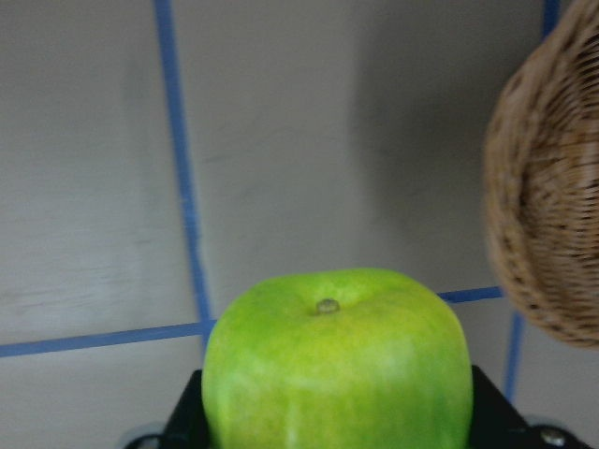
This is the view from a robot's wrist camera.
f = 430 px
Question: Is the point at 421,65 in front of the point at 521,425, as seen from the camera? Answer yes or no.
Answer: No.

Question: Along the viewing direction, how far away is the point at 21,158?
Answer: 26.3 cm.

Question: Find the depth of the point at 310,183.
Answer: 28.6 cm.

Question: How far into the scene is the point at 309,330, counting from the camera?
Answer: 13.2 cm.

